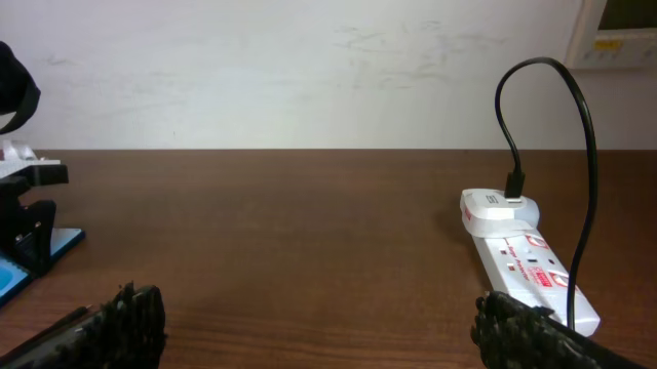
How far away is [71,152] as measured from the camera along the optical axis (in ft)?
2.22

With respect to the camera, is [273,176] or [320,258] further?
[273,176]

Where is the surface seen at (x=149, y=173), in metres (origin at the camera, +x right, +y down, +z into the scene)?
(-0.306, -0.017, 0.576)

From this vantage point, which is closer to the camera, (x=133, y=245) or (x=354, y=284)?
(x=354, y=284)

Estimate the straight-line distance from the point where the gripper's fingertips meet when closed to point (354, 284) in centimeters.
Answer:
24.7

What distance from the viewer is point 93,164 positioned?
61.7cm

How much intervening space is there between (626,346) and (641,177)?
0.36 meters

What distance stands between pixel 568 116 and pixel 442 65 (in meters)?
0.24

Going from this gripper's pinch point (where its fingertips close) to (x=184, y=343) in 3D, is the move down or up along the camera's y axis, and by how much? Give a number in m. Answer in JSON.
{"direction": "down", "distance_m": 0.101}

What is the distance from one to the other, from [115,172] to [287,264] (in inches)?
16.15

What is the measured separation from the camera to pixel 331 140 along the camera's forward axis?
63.1 centimetres

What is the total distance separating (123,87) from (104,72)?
4.1cm

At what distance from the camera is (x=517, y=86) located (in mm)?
556

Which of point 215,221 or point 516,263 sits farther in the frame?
point 215,221

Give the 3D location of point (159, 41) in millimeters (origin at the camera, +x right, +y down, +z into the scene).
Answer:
(-287, -246, 572)

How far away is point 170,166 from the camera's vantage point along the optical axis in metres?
0.60

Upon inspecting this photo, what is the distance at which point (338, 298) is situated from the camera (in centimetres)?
31.6

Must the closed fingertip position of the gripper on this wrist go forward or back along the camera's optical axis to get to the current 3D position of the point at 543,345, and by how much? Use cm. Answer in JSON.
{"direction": "back", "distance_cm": 2.6}

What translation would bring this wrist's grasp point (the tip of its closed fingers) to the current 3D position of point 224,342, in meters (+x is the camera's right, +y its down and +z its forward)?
(-0.085, 0.100, 0.185)

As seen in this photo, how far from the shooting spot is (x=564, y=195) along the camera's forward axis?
1.512 ft

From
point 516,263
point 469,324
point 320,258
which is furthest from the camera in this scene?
point 320,258

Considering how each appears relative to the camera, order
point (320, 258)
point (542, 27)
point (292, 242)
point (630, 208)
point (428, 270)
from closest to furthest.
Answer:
point (428, 270), point (320, 258), point (292, 242), point (630, 208), point (542, 27)

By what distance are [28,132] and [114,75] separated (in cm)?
25.5

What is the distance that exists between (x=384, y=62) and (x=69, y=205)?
540mm

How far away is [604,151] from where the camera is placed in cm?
58.3

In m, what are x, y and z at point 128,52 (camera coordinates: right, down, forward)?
(-0.349, -0.232, 0.586)

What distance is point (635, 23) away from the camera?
1.574 feet
